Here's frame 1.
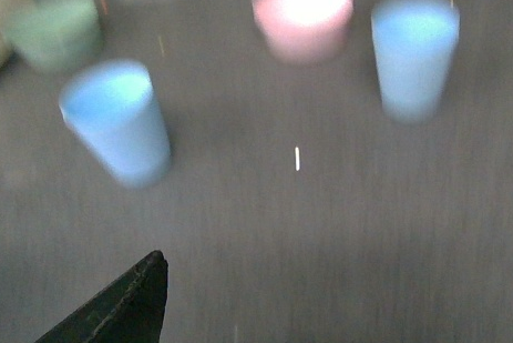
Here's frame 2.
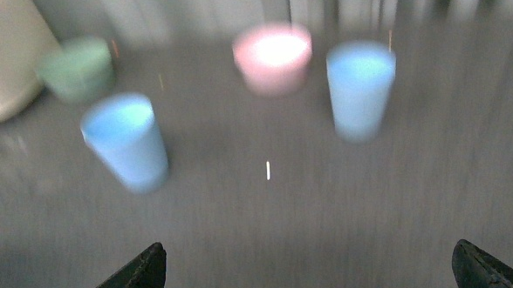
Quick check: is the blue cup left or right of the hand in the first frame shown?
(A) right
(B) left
B
